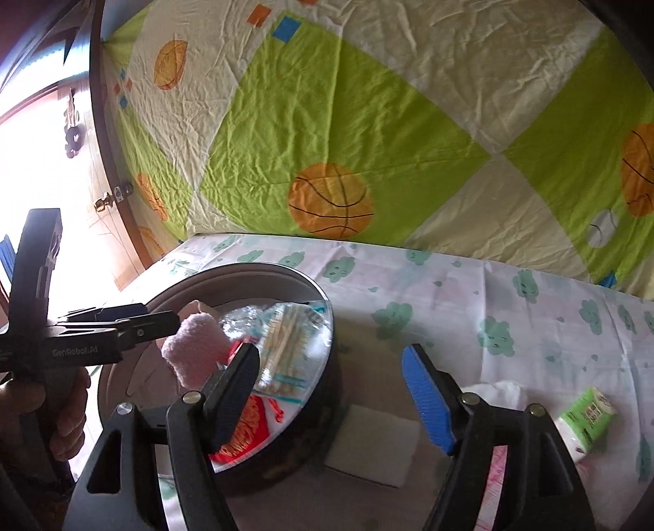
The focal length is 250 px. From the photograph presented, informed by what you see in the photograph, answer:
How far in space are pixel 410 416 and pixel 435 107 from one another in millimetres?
334

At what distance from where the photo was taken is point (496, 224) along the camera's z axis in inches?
12.13

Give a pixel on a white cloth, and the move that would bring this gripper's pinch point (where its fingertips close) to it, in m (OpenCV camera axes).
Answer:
(449, 294), offset (0.154, -0.019, 0.171)

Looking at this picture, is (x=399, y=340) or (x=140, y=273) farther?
(x=140, y=273)

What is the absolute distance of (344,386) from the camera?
0.224 metres

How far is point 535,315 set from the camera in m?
0.238

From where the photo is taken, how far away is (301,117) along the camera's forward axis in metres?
0.303

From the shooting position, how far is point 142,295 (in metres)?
0.423

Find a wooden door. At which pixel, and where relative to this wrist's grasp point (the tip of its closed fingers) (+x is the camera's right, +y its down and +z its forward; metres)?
(119, 228), offset (-0.773, -0.229, 0.534)

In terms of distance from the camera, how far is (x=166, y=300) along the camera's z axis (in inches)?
11.41

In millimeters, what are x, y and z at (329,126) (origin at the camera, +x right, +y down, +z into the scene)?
(-1, -210, 296)

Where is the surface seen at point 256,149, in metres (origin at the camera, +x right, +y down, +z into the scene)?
(-0.121, -0.218, 0.363)

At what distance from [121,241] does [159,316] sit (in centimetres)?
89.7

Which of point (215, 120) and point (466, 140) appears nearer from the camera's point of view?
point (466, 140)

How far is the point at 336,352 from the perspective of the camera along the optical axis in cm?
19.4

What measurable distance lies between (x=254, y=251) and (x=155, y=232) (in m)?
0.557

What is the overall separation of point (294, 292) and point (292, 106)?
0.265 metres

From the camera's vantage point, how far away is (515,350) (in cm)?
20.7

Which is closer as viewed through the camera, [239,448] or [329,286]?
[239,448]
